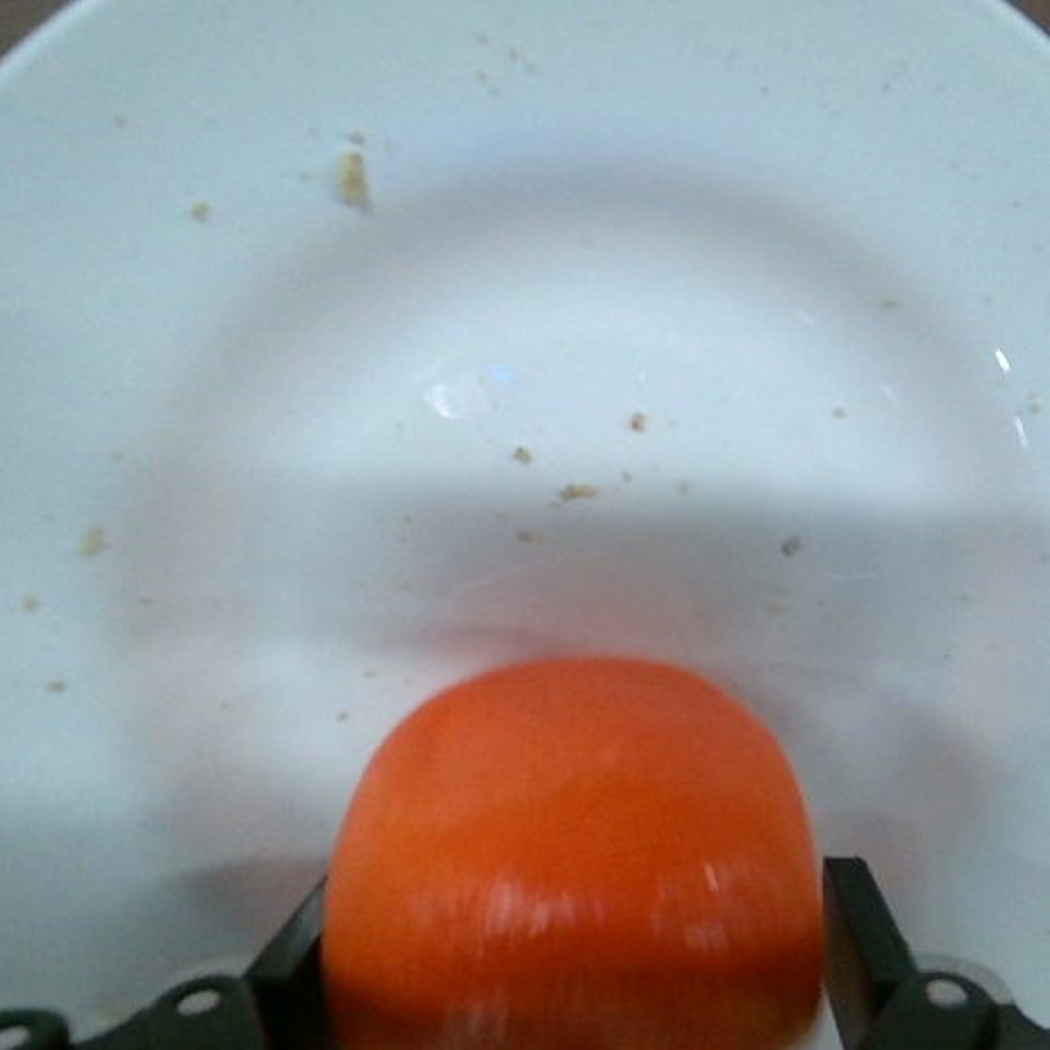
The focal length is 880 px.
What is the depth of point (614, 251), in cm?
14.0
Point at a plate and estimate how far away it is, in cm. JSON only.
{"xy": [389, 351], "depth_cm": 14.1}
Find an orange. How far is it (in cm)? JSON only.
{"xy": [576, 898], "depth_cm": 11.6}
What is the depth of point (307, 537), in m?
0.149
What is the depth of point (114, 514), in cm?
13.2
